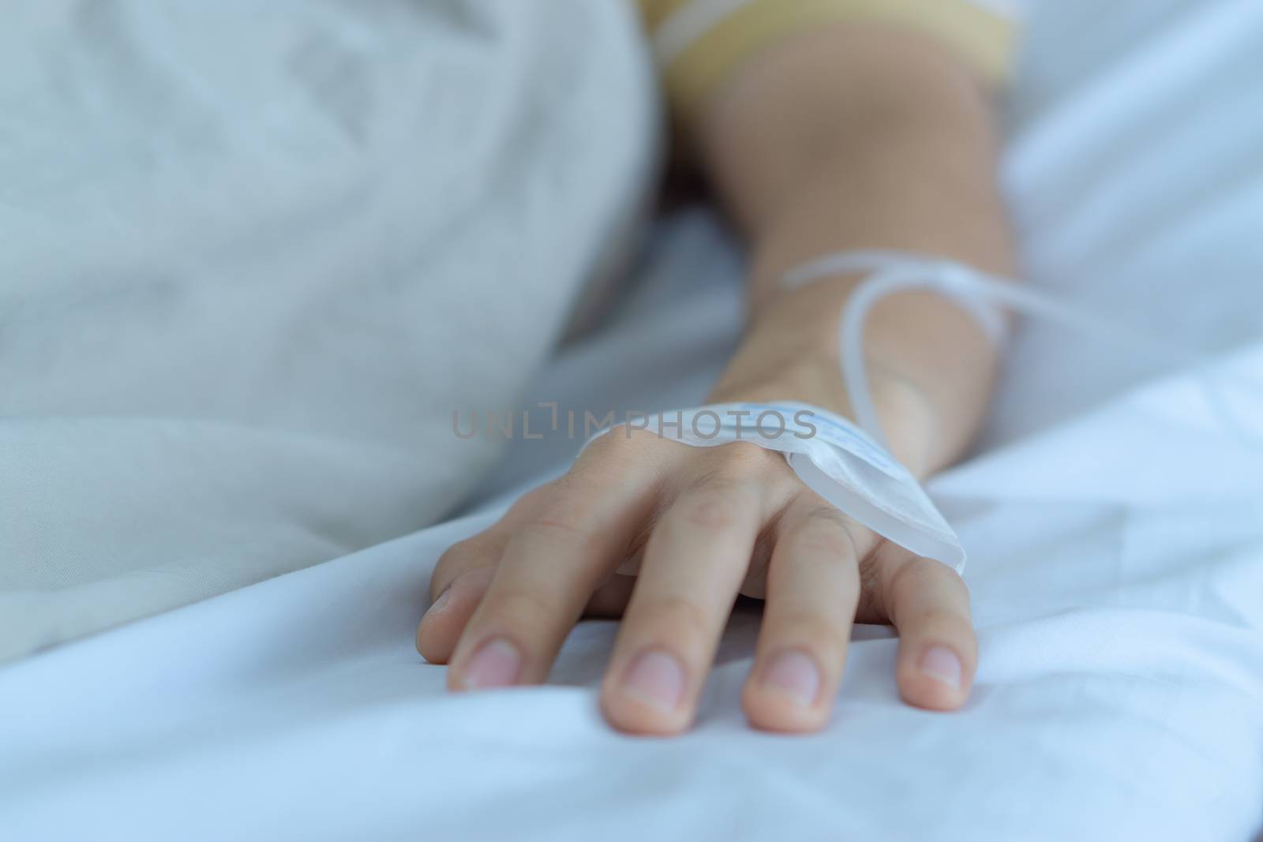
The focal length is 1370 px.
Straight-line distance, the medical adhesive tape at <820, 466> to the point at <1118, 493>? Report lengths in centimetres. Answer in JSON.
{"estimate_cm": 8.5}
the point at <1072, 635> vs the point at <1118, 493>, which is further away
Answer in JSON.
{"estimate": "point at <1118, 493>"}
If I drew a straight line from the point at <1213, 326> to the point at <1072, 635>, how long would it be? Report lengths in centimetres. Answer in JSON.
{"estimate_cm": 15.2}
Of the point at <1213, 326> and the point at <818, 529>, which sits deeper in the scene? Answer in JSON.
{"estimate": "point at <1213, 326>"}
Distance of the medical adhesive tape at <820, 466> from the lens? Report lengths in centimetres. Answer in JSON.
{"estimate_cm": 26.7}
